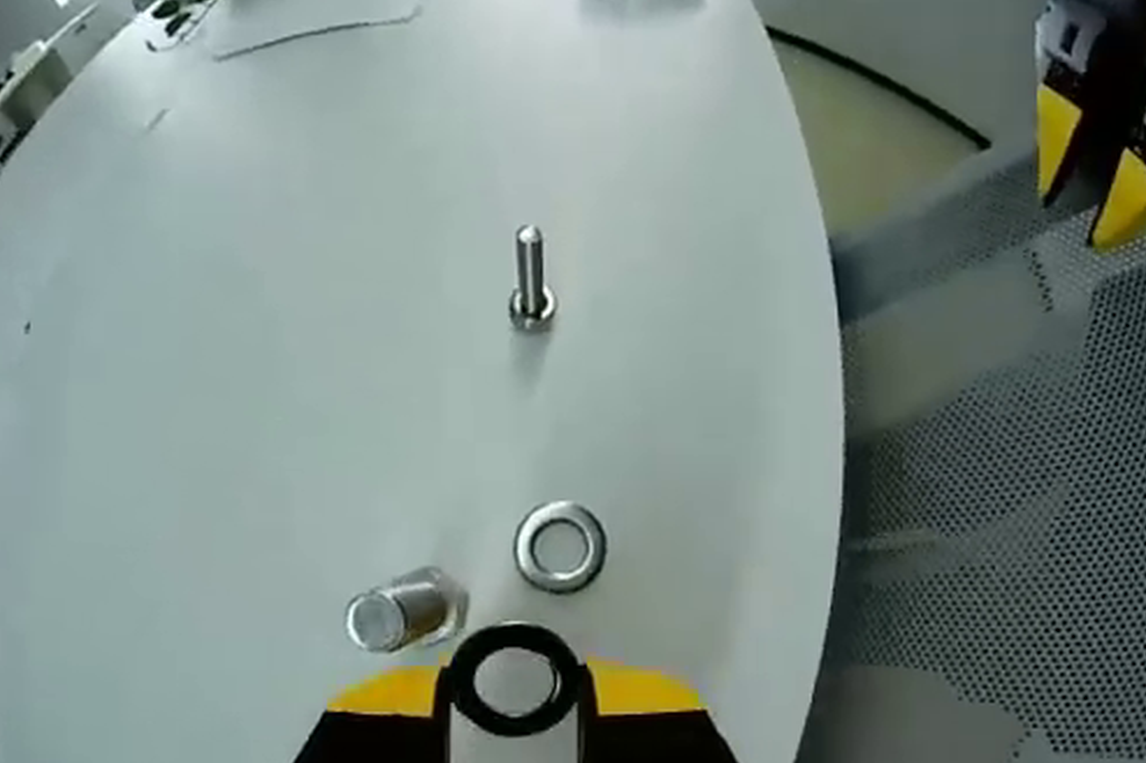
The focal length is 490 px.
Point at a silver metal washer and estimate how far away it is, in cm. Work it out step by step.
Location: (550, 513)
Edges: (516, 547), (606, 547)
Apparent size = 606 - 516 = 90 px
Actual size ≈ 3.7 cm
Depth = focal length × actual size / apparent size = 490 × 3.7 / 90 = 20.1 cm
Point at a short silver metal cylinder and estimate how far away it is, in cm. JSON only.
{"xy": [416, 606], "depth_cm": 14.6}
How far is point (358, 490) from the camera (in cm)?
21.3
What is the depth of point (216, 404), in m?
0.230
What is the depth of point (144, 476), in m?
0.225
